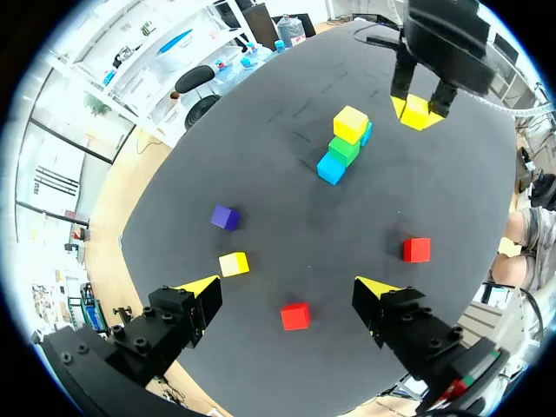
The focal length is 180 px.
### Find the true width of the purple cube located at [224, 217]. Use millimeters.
43 millimeters.

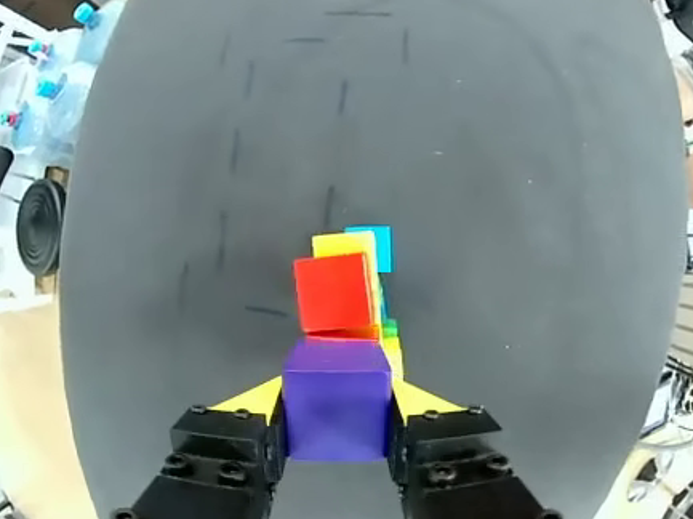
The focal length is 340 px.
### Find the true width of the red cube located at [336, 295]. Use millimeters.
30 millimeters.

